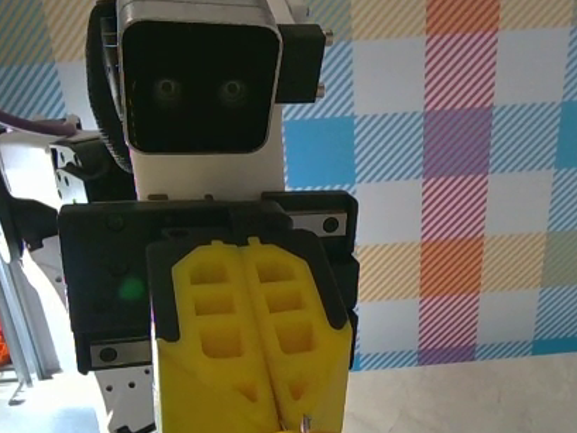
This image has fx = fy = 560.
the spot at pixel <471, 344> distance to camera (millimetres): 813
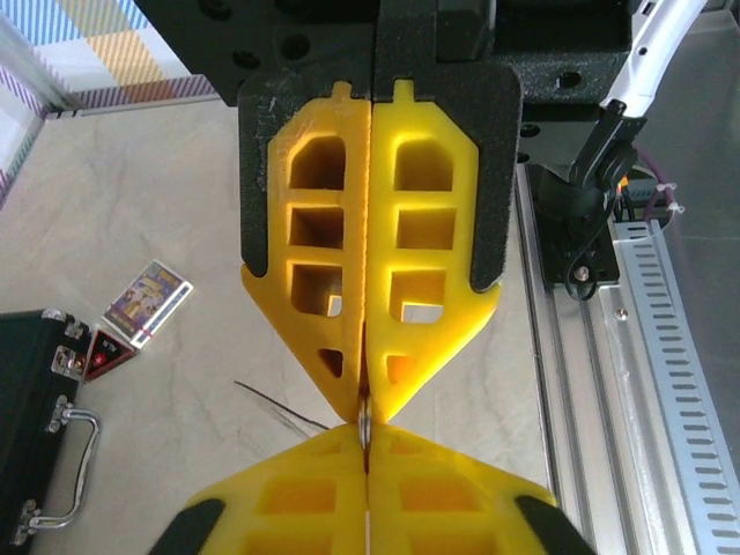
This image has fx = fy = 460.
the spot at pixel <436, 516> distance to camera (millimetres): 60
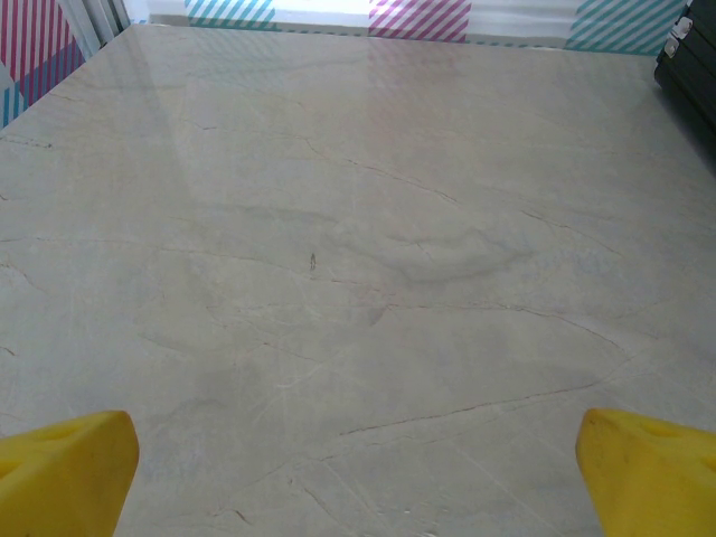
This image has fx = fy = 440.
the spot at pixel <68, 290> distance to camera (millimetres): 194
